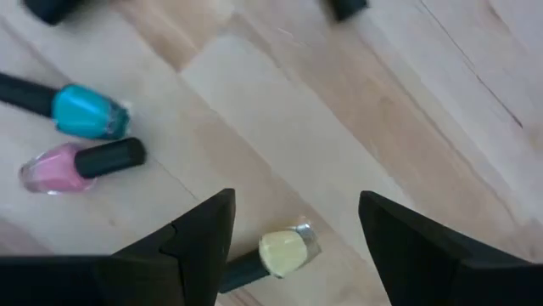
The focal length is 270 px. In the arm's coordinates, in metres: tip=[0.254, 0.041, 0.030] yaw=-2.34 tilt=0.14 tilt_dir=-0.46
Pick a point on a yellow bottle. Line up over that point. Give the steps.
Yellow bottle: at (276, 253)
Spot straight below the gripper: (293, 170)
Offset right in the image: about -0.009 m
Offset up in the image: about -0.049 m
Image right, in the arm's axes = (cos(yaw), sin(yaw)) = (cos(-2.34), sin(-2.34)) = (-0.696, -0.718)
Image up, in the arm's axes = (-sin(yaw), cos(yaw)) = (0.718, -0.696)
Move = offset right * image right + offset up * image up = -0.009 * (-0.696, -0.718) + (-0.049) * (0.718, -0.696) = (-0.029, 0.041) m
Goal = tip + move = (0.254, 0.041) + (-0.029, 0.041) = (0.225, 0.082) m
Distance to move = sqrt((-0.029)^2 + 0.041^2) = 0.050 m
Lined up before moving (within 0.02 m)? 0.050 >= 0.02, so no
